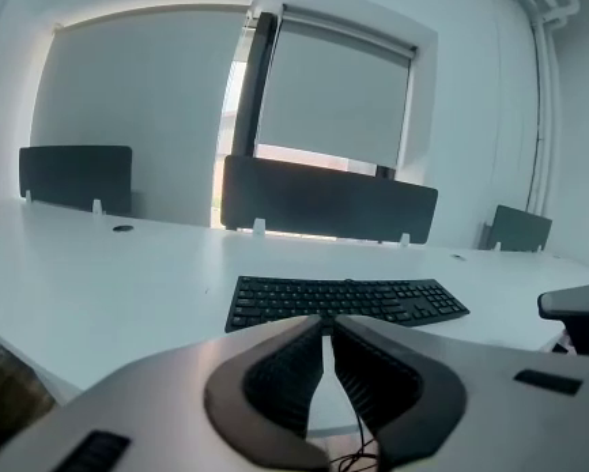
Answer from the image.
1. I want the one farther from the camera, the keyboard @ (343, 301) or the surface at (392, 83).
The surface at (392, 83).
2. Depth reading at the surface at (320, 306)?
31.9 cm.
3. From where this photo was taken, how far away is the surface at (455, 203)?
76.3 cm.
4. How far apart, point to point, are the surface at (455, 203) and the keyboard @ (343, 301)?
82.5 cm.
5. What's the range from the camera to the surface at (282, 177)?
62.1 cm.
